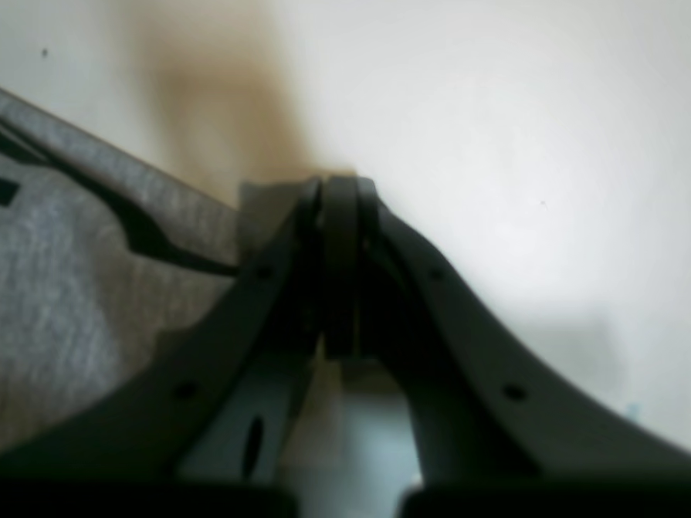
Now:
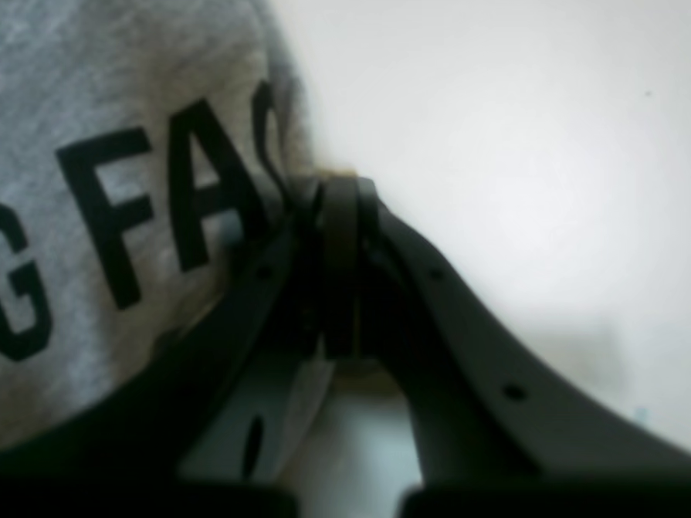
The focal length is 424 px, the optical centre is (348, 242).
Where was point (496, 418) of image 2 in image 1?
on the gripper
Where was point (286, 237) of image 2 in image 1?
on the gripper
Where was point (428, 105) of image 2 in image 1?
hidden
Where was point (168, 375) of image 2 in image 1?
on the gripper
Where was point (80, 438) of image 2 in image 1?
on the gripper
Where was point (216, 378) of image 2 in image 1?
on the gripper
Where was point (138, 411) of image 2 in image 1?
on the gripper
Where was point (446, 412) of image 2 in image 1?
on the gripper
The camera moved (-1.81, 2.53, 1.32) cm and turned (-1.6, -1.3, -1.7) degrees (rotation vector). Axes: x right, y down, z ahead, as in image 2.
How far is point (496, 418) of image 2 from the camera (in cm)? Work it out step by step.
In image 1: it moves with the camera, so can't triangulate
Depth ≈ 5.3 cm
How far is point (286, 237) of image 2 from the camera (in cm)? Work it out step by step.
In image 1: it moves with the camera, so can't triangulate
Depth ≈ 9.2 cm
